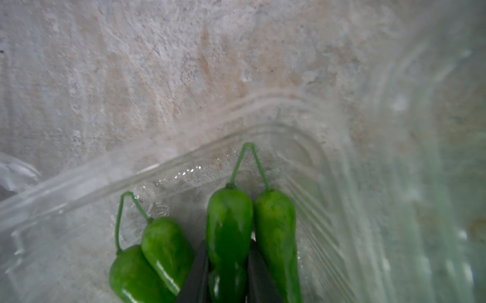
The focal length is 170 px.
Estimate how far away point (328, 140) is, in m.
0.094
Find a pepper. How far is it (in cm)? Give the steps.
Position in the image: (230, 205)
Edges: (207, 222), (252, 225)
Size in the image = sqrt((252 - 207)^2 + (225 - 222)^2) = 45 px
Actual size ≈ 2.1 cm
Depth = focal length * actual size / size in the image = 170 * 2.1 / 45 = 7.9 cm
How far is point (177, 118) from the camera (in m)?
0.102
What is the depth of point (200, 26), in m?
0.092
